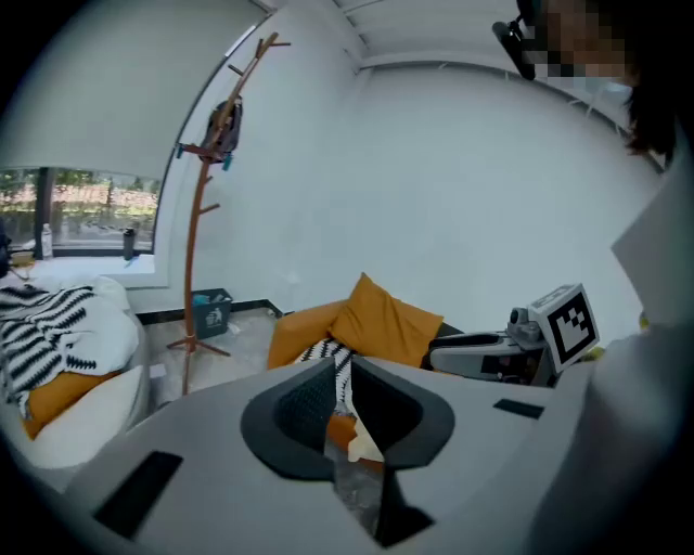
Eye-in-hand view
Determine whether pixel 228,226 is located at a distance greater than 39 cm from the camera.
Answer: Yes.
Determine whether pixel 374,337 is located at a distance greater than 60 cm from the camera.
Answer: Yes.
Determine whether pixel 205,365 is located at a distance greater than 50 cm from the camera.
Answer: Yes.
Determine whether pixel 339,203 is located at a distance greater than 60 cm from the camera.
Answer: Yes.
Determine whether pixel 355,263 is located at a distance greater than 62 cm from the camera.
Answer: Yes.
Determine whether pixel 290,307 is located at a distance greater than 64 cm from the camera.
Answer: Yes.
